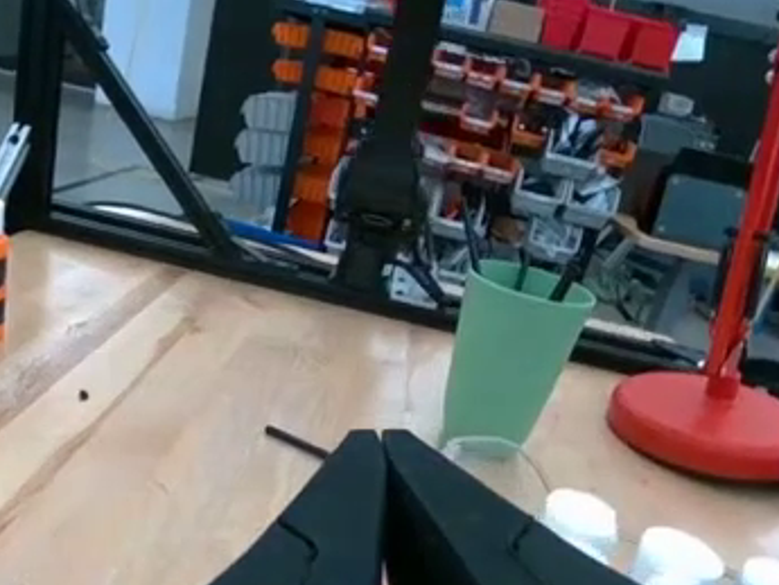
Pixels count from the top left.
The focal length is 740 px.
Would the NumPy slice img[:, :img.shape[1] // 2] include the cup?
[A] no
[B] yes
[A] no
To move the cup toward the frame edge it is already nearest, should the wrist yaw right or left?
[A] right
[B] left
[B] left
